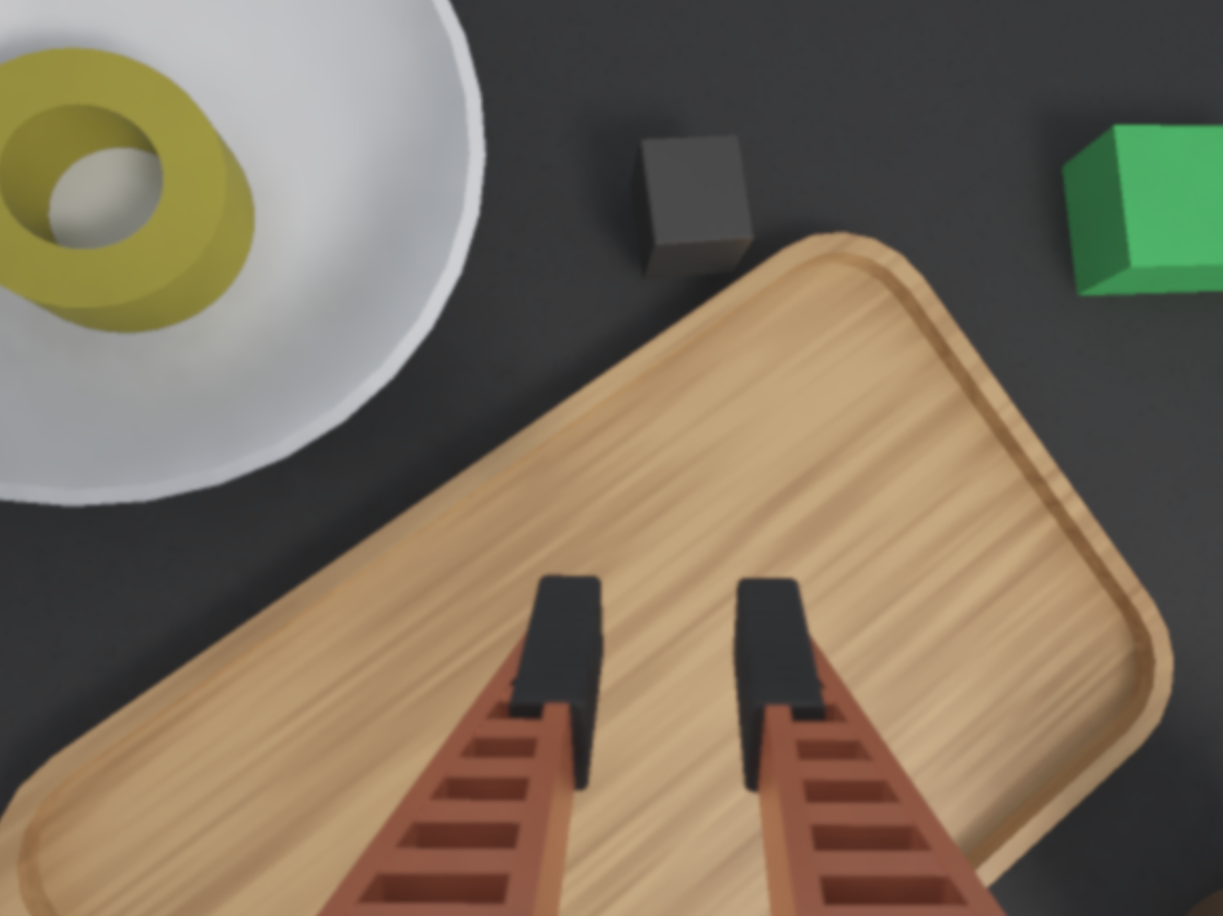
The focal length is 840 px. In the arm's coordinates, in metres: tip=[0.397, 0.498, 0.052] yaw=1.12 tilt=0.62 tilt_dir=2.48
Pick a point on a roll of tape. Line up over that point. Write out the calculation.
Roll of tape: pixel (51, 132)
Spot straight below the gripper: (625, 604)
Error right in the picture ≈ -0.130 m
Error up in the picture ≈ 0.103 m
Picture right, in the arm's axes = (cos(yaw), sin(yaw)) = (cos(1.12), sin(1.12)) = (0.436, 0.900)
Picture up, in the arm's axes = (-sin(yaw), cos(yaw)) = (-0.900, 0.436)
Move = error right * picture right + error up * picture up = -0.130 * (0.436, 0.900) + 0.103 * (-0.900, 0.436) = (-0.149, -0.072) m
Goal = tip + move = (0.397, 0.498) + (-0.149, -0.072) = (0.248, 0.426) m
Distance to move = sqrt((-0.149)^2 + (-0.072)^2) = 0.165 m
Already lined up (within 0.02 m)? 0.165 >= 0.02, so no
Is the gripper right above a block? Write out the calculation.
Block: pixel (1190, 210)
Spot straight below the gripper: (625, 604)
Error right in the picture ≈ 0.149 m
Error up in the picture ≈ 0.107 m
Picture right, in the arm's axes = (cos(yaw), sin(yaw)) = (cos(1.12), sin(1.12)) = (0.436, 0.900)
Picture up, in the arm's axes = (-sin(yaw), cos(yaw)) = (-0.900, 0.436)
Move = error right * picture right + error up * picture up = 0.149 * (0.436, 0.900) + 0.107 * (-0.900, 0.436) = (-0.031, 0.181) m
Goal = tip + move = (0.397, 0.498) + (-0.031, 0.181) = (0.366, 0.679) m
Distance to move = sqrt((-0.031)^2 + 0.181^2) = 0.184 m
Lined up (within 0.02 m)? 0.184 >= 0.02, so no
